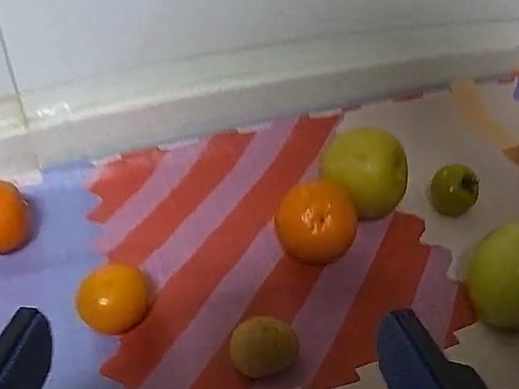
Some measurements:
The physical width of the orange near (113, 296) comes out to 0.04m.
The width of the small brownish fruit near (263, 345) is 0.03m.
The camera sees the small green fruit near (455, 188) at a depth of 0.25m.
